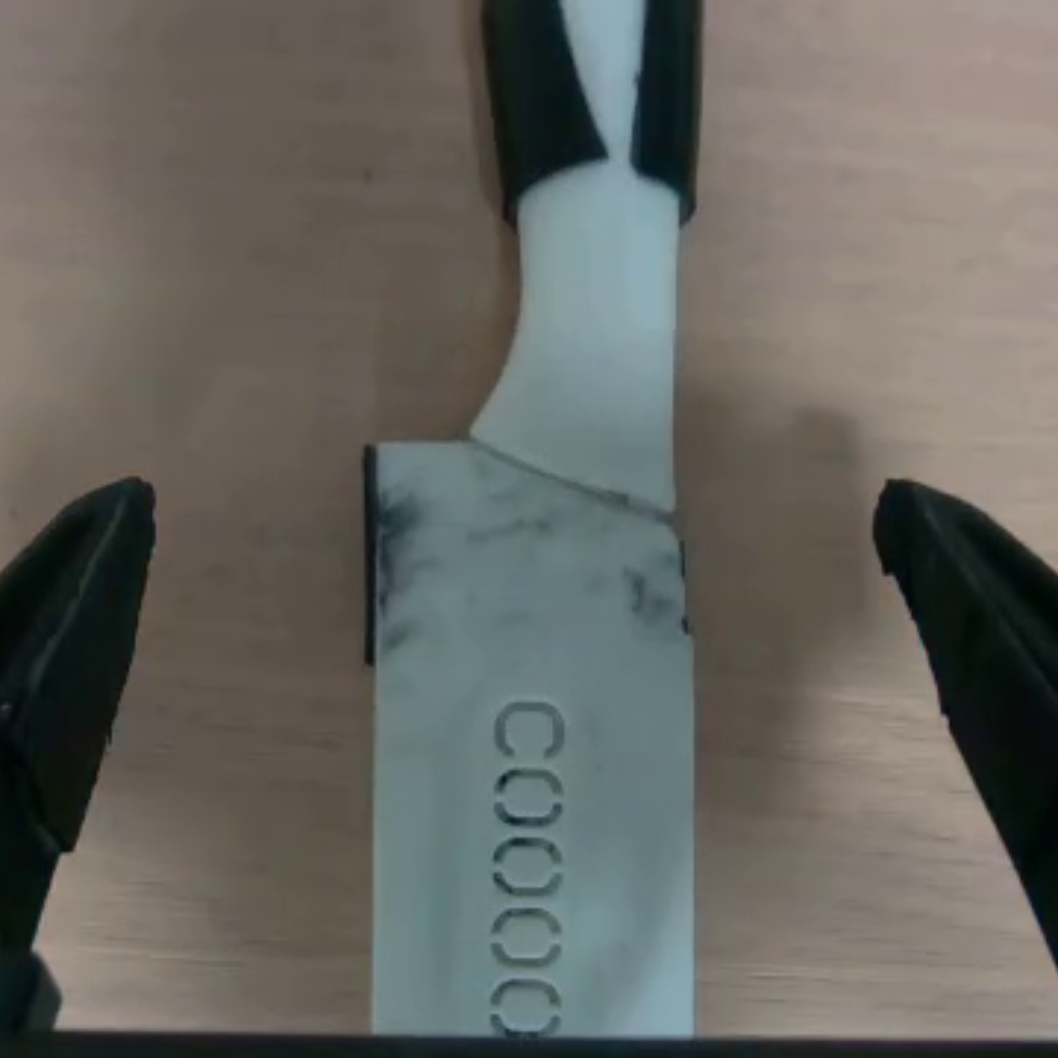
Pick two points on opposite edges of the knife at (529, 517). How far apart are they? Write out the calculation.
True span ~ 4.3 cm
Endpoints: (368, 516), (668, 519)
Span in the image = sqrt((668 - 368)**2 + (519 - 516)**2) = 300 px
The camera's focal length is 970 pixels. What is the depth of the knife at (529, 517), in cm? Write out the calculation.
Distance = focal length * true span / span in the image = 970 * 4.3 / 300 = 13.9 cm
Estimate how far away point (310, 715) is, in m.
0.149
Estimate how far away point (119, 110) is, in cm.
16.7
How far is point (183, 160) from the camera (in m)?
0.166
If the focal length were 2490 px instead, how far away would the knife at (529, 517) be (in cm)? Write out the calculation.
Distance = focal length * true span / span in the image = 2490 * 4.3 / 300 = 35.7 cm
